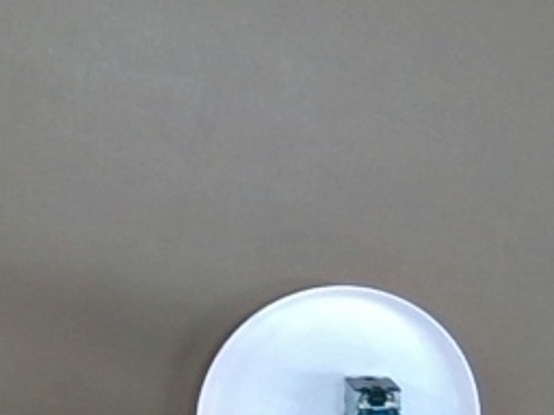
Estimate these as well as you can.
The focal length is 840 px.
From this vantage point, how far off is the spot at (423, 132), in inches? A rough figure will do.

22 in

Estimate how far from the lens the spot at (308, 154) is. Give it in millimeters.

551 mm

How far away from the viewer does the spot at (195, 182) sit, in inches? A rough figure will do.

21 in

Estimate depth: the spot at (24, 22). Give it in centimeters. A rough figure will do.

53 cm

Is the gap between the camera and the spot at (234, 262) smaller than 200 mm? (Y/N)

N

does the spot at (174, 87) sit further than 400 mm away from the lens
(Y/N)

Y

